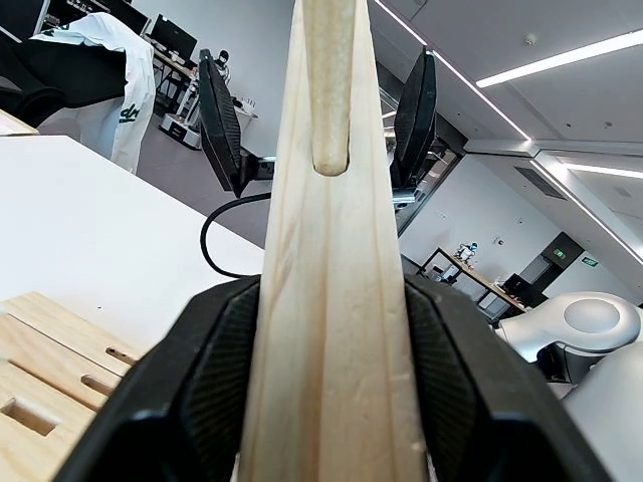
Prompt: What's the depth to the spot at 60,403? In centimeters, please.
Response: 23.0 centimeters

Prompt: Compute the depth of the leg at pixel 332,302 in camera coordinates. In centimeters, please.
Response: 7.8 centimeters

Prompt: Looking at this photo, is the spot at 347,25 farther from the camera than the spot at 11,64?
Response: no

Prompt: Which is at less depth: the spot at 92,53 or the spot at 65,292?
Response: the spot at 65,292

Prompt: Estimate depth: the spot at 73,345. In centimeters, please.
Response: 27.3 centimeters

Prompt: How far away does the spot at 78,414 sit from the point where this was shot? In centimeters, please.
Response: 23.1 centimeters

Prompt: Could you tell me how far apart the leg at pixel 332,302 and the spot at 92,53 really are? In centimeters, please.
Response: 184.5 centimeters

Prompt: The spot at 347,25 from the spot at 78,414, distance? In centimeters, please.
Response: 30.3 centimeters

